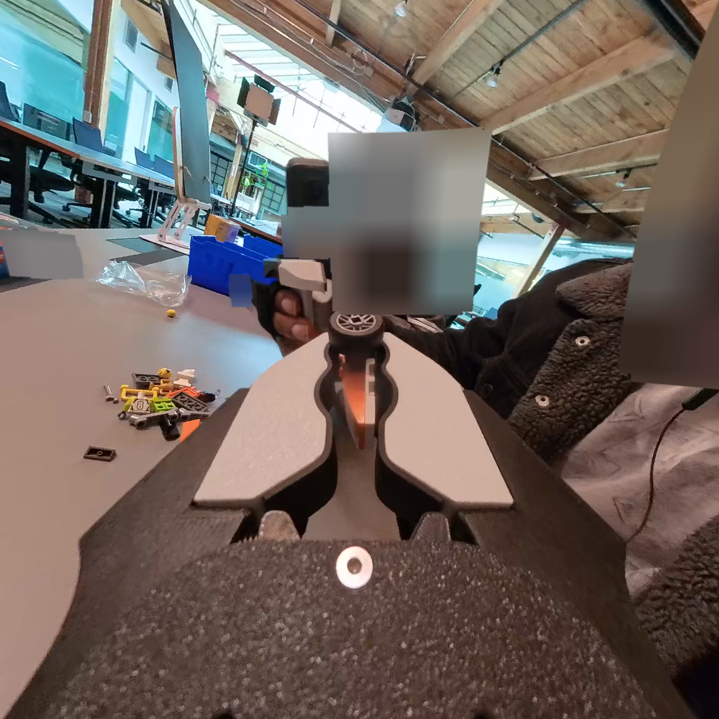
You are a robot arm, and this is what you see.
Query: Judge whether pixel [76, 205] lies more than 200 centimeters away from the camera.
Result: Yep
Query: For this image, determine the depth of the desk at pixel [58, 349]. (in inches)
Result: About 12 inches
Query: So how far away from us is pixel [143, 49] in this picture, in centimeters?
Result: About 485 centimeters
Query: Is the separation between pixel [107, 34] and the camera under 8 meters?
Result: Yep
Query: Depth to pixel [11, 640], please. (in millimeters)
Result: About 126 millimeters
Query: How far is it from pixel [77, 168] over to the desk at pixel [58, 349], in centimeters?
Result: About 319 centimeters
